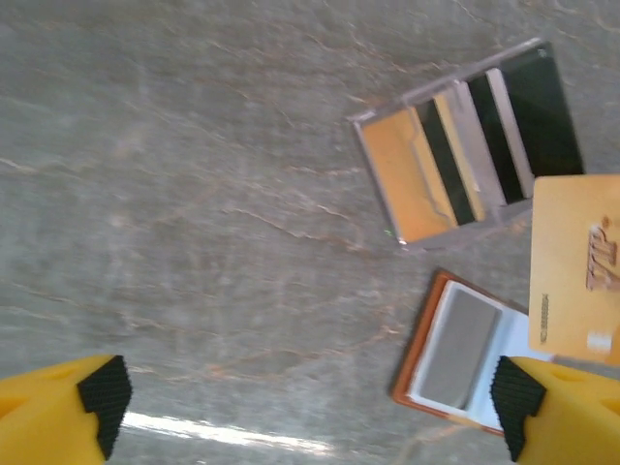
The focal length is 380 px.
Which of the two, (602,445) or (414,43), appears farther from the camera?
(414,43)

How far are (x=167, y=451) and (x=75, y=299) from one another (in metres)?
0.11

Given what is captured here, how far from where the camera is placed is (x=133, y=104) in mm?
212

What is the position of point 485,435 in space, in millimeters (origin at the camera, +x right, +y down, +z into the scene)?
(153, 172, 321)

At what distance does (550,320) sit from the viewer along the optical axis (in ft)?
0.58

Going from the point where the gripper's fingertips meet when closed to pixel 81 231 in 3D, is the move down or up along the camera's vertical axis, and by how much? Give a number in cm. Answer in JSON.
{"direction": "up", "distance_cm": 3.6}

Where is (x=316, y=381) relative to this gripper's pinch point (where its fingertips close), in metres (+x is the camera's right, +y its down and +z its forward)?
(0.006, 0.067, 0.167)

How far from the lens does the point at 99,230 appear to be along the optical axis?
0.21 meters

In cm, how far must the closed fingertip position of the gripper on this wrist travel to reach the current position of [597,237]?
14.5

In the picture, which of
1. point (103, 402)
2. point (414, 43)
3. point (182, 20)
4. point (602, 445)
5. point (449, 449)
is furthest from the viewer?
point (449, 449)

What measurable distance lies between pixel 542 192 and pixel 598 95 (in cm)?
27.2

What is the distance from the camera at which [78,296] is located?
20.6 cm

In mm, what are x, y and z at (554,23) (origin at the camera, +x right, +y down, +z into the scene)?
(219, -184, 331)

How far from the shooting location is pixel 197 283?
0.751 ft

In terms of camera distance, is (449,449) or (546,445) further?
(449,449)

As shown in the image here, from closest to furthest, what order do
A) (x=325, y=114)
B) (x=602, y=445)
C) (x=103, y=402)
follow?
(x=602, y=445), (x=103, y=402), (x=325, y=114)

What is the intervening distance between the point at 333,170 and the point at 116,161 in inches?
5.25

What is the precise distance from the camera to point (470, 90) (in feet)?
0.79

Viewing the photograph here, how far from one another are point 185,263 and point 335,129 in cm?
13.2

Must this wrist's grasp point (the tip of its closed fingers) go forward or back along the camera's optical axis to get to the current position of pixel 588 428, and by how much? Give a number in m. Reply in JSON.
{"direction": "back", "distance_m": 0.030}

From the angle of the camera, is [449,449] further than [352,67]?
Yes

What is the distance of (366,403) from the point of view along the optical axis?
0.28 metres

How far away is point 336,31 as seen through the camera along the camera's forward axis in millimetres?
256

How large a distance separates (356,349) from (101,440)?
208 millimetres

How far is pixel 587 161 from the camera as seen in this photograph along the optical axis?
35.5 centimetres

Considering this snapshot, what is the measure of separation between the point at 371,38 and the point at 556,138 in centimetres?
14.0

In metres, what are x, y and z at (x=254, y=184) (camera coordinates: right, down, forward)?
(-0.032, -0.031, 0.240)
